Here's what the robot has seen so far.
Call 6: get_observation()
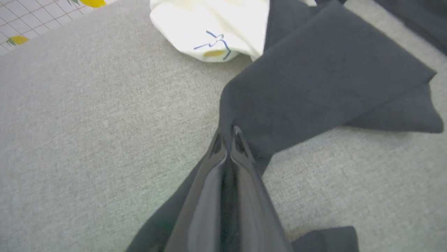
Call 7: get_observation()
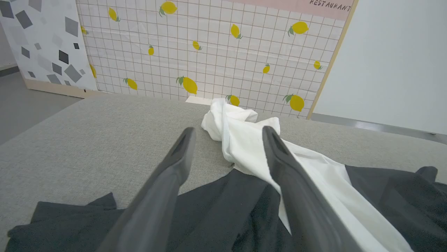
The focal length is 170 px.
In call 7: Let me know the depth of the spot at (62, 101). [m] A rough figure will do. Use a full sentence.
The spot at (62, 101) has a depth from the camera of 1.03 metres.

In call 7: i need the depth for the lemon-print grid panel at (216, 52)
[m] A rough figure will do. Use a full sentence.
The depth of the lemon-print grid panel at (216, 52) is 0.85 metres.

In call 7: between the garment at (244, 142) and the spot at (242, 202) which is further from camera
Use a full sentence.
As for the garment at (244, 142) and the spot at (242, 202), the farther away is the garment at (244, 142).

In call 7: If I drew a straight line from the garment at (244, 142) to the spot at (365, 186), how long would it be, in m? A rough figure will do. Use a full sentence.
Measured point to point, the garment at (244, 142) and the spot at (365, 186) are 0.19 metres apart.

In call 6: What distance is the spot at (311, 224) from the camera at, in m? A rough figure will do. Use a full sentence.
The spot at (311, 224) lies at roughly 0.10 metres from the camera.

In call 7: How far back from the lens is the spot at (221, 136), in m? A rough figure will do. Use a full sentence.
The spot at (221, 136) appears at a camera distance of 0.30 metres.

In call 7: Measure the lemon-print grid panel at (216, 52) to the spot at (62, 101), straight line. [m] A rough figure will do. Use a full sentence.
The estimated distance from the spot at (62, 101) to the lemon-print grid panel at (216, 52) is 1.00 metres.

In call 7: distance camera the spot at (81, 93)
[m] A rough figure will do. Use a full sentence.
The z-distance from the camera to the spot at (81, 93) is 1.06 metres.

